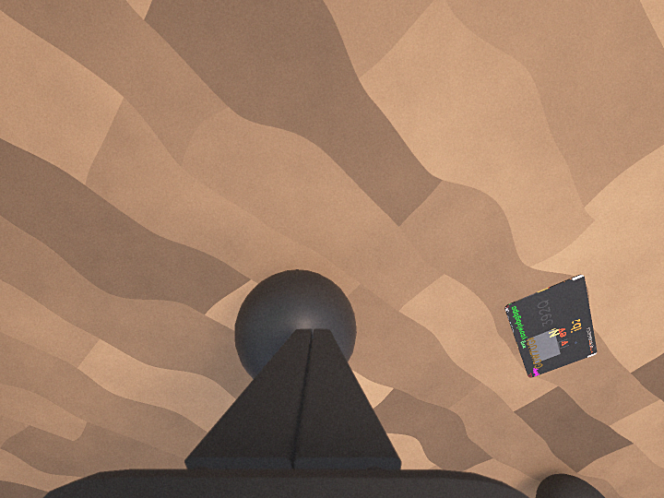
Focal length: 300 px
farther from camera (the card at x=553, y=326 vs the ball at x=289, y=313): the card
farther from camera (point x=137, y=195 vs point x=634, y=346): point x=634, y=346
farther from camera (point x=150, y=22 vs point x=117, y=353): point x=117, y=353
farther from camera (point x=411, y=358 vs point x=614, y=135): point x=411, y=358
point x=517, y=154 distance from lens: 16.1 centimeters
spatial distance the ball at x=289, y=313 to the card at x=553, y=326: 20.2 centimeters
